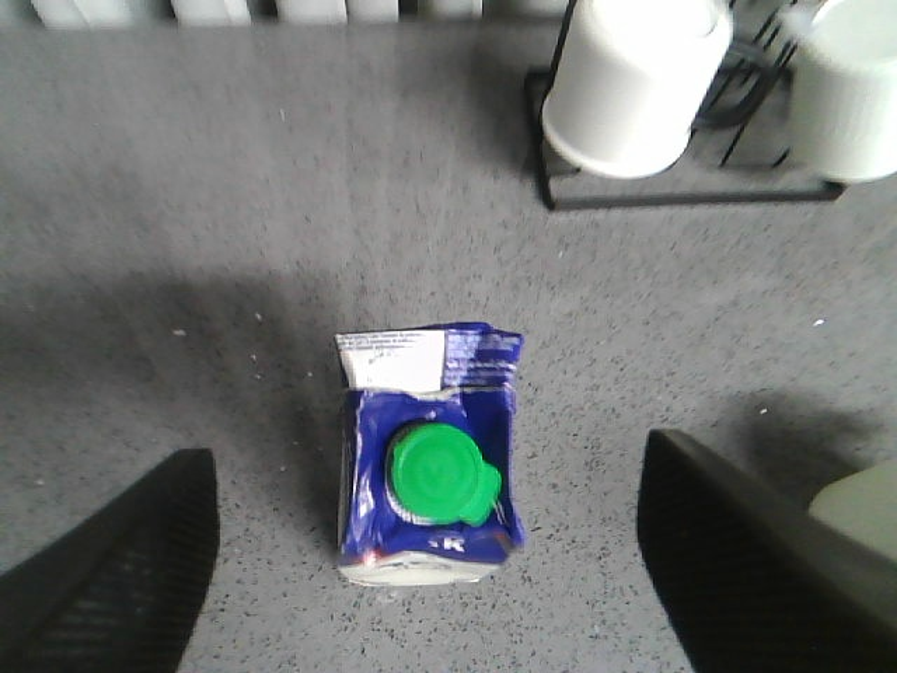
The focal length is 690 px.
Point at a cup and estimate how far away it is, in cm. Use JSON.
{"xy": [639, 62], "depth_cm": 37.5}
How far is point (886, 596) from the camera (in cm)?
6.4
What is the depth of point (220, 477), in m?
0.419
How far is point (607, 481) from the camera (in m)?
0.436
